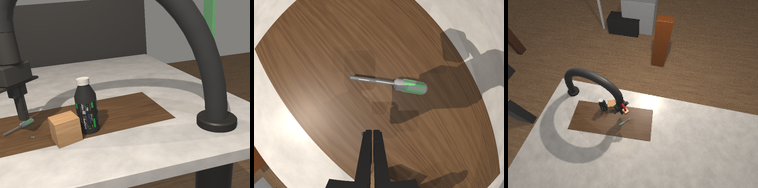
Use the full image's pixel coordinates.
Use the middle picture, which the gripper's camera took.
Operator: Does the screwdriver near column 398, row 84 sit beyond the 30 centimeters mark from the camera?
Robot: no
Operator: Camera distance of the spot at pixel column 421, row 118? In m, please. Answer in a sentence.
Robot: The spot at pixel column 421, row 118 appears at a camera distance of 0.156 meters.
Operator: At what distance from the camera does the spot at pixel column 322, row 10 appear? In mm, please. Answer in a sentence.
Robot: The spot at pixel column 322, row 10 has a depth from the camera of 137 millimeters.
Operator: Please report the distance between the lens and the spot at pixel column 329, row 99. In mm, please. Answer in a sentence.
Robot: From where the picture was taken, the spot at pixel column 329, row 99 is about 147 millimeters away.
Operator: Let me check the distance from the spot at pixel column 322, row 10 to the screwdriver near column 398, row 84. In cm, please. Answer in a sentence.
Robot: The real-world distance between the spot at pixel column 322, row 10 and the screwdriver near column 398, row 84 is approximately 14.4 centimeters.
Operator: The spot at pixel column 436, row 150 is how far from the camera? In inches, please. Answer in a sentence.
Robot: The spot at pixel column 436, row 150 is at a depth of 6.4 inches.
